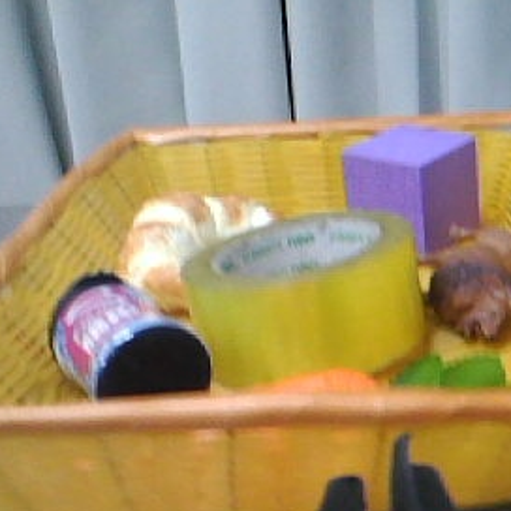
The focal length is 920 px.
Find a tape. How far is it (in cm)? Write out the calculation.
Position in the image: (312, 292)
Endpoints: (192, 309), (418, 285)
Size in pixels = sqrt((418 - 192)^2 + (309 - 285)^2) = 227 px
Physical size: about 10.2 cm
Distance from the camera = focal length * physical size / size in pixels = 920 * 10.2 / 227 = 41.3 cm
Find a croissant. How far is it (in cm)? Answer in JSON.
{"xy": [175, 226], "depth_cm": 50.3}
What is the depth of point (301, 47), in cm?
73.5
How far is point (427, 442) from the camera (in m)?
0.281
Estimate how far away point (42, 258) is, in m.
0.470
